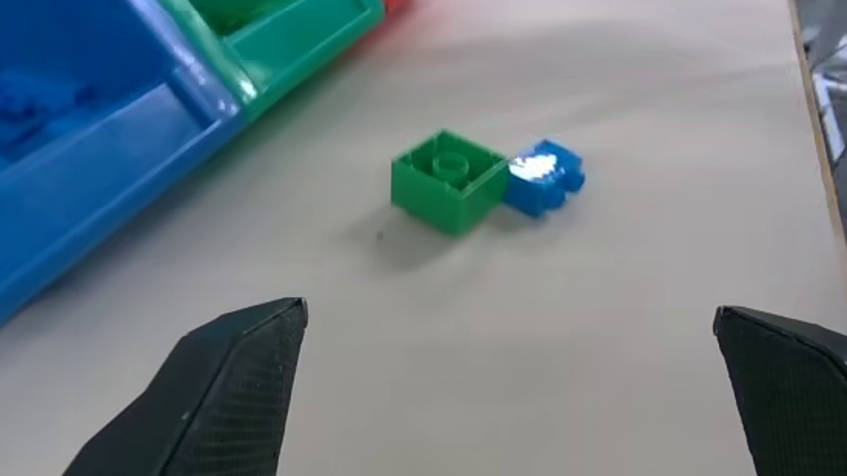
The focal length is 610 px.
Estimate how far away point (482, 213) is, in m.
0.229
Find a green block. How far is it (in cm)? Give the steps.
Location: (450, 181)
Edge pixels: (396, 158), (497, 204)
Size in the image = √((497 − 396)² + (204 − 158)²) = 111 px
Real size ≈ 4.1 cm
Depth = focal length × real size ÷ size in the image = 610 × 4.1 ÷ 111 = 22.5 cm
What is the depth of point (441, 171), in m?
0.220
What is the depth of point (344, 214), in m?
0.231
